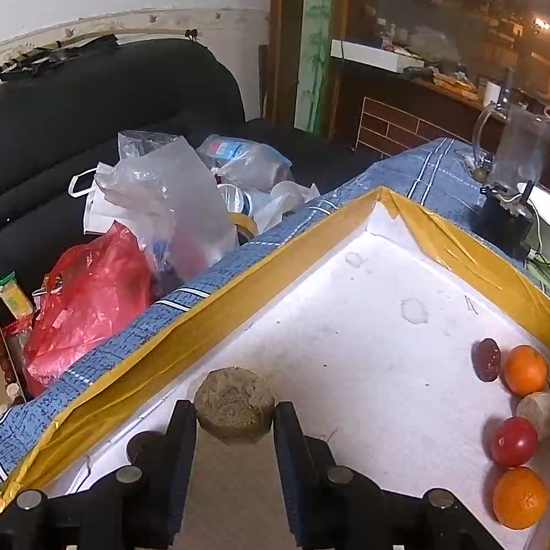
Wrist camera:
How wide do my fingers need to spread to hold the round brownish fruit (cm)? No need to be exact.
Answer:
3 cm
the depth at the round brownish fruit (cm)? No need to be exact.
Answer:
12 cm
